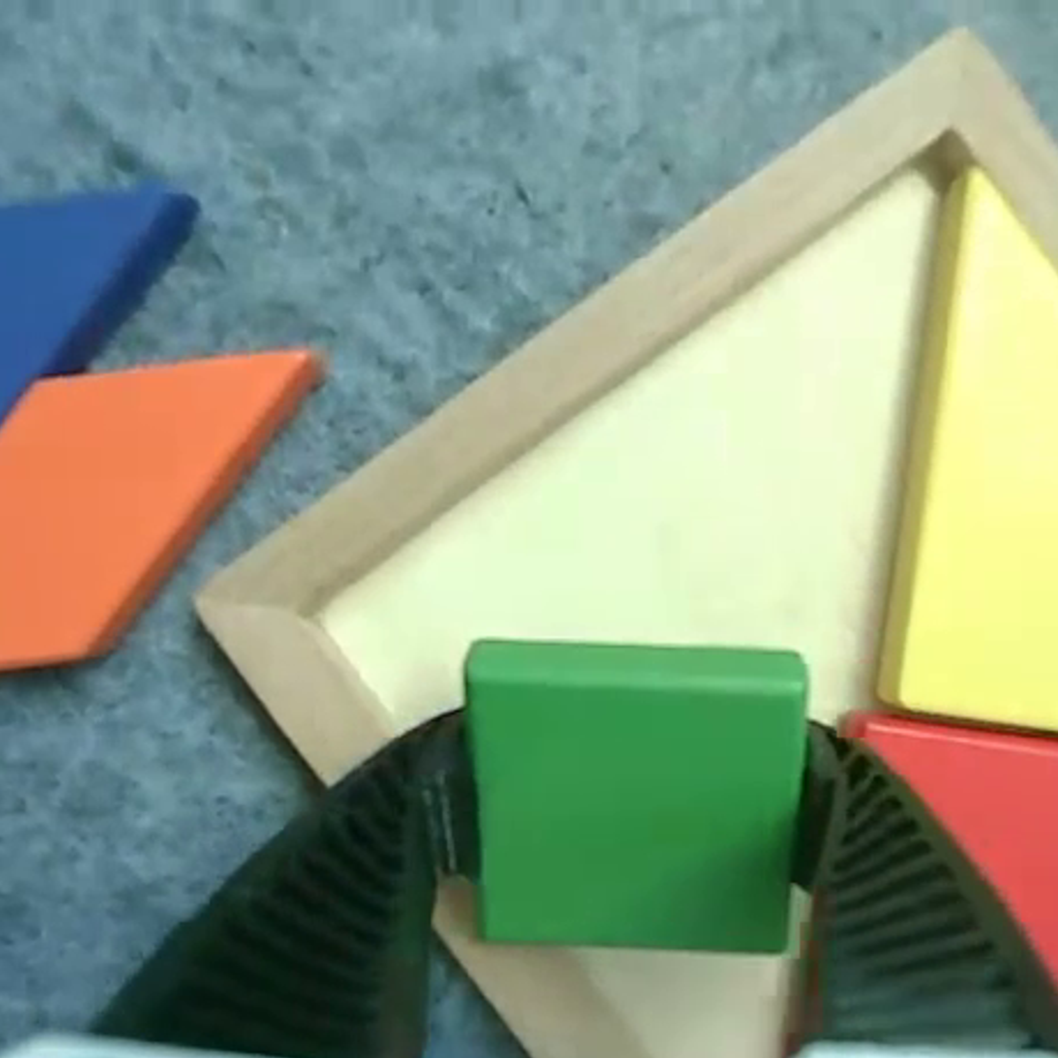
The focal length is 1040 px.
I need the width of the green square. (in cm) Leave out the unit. 3.5
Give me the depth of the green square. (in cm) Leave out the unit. 11.3
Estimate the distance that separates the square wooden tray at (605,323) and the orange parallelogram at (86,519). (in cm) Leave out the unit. 6.8
